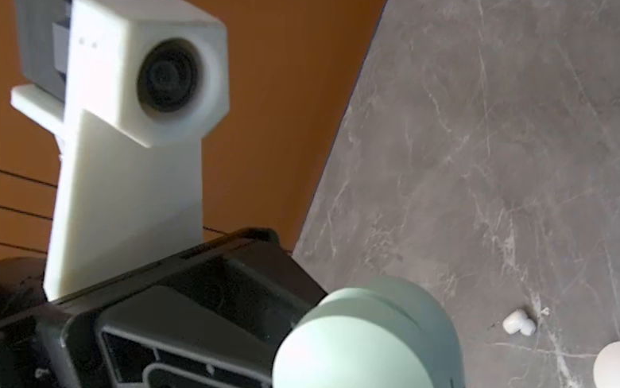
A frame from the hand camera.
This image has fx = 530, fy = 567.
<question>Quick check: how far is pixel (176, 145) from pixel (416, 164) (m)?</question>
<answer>Approximately 0.428 m.</answer>
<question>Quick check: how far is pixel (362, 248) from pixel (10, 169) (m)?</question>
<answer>Approximately 0.371 m.</answer>
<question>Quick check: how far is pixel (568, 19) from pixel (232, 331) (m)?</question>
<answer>Approximately 0.432 m.</answer>
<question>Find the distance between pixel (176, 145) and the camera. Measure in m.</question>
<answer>About 0.181 m.</answer>
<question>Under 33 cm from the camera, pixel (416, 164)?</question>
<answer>No</answer>
